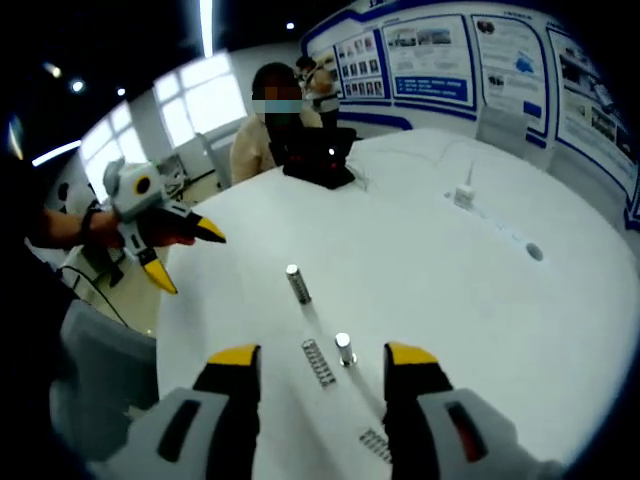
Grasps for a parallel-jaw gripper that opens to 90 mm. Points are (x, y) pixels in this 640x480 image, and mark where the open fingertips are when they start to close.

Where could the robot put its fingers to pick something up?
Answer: [[284, 293], [313, 280]]

